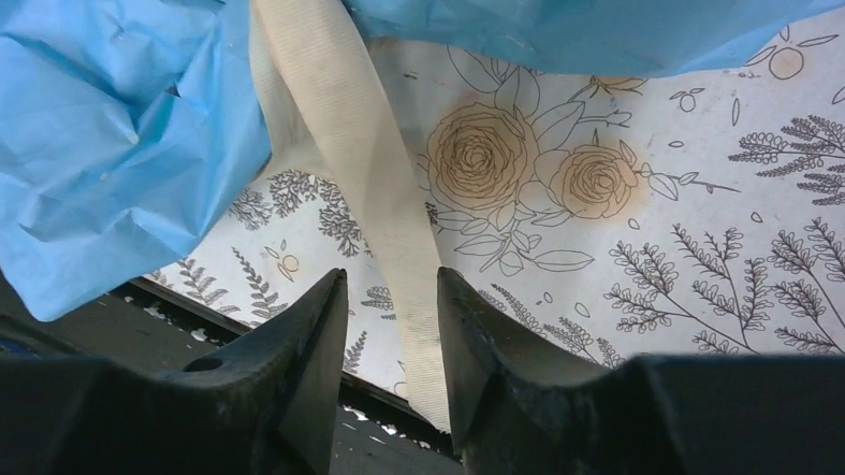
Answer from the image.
Question: How far is the crinkled blue paper @ <97, 166> in front of your fingers, counting only the gripper's forward direction?
Answer: I'd say 0.8 inches.

Question: Is the closest approach of the TCP's axis to the crinkled blue paper @ <97, 166> within 2 inches? Reply YES or NO.
Answer: NO.

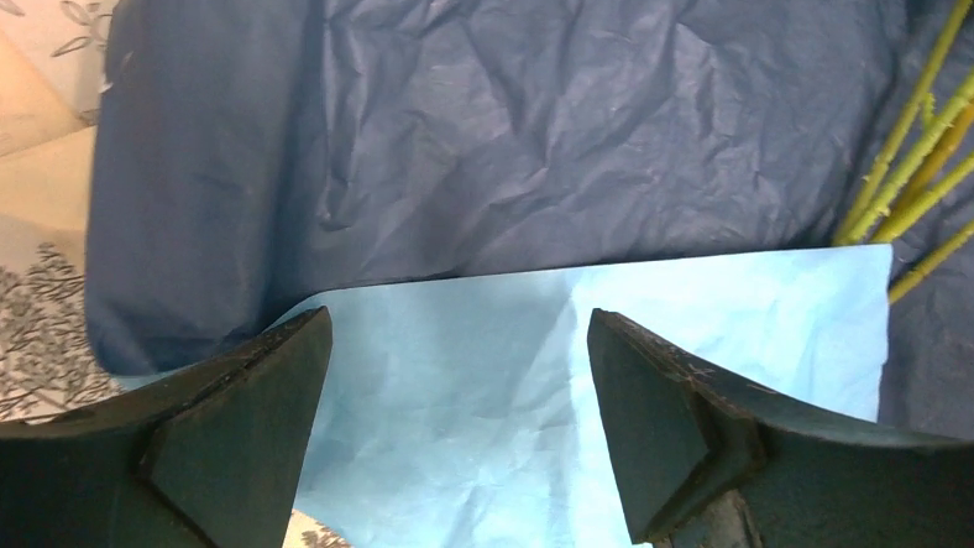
Question: How far is the stem @ <912, 281> in front of your fingers, counting only the gripper's forward direction?
Answer: I'd say 1.8 inches.

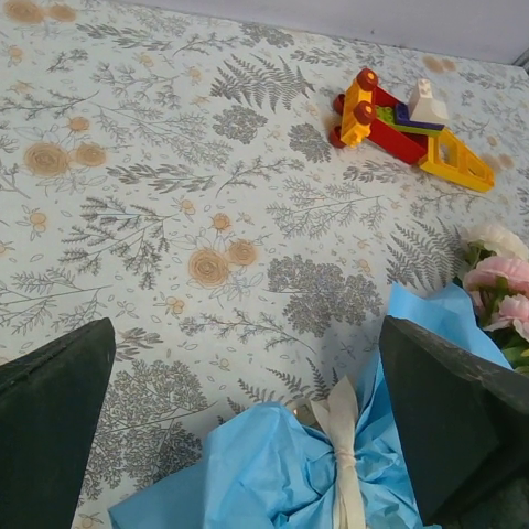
Question: How far is the blue paper @ <259, 484> in front of your fingers, counting only the gripper's forward direction?
Answer: I'd say 0.5 inches.

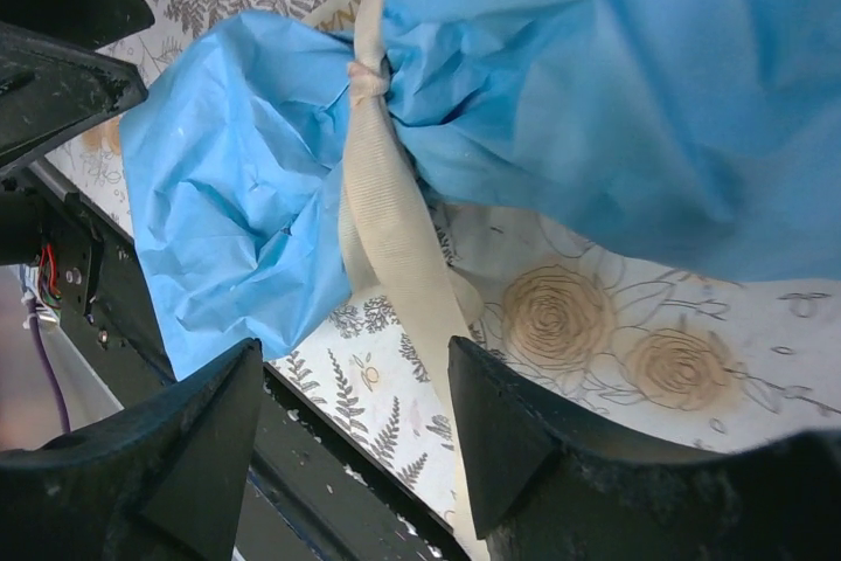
Question: How far is the cream ribbon @ <388, 242> in front of your fingers, counting only the gripper's forward direction?
Answer: I'd say 1.3 inches.

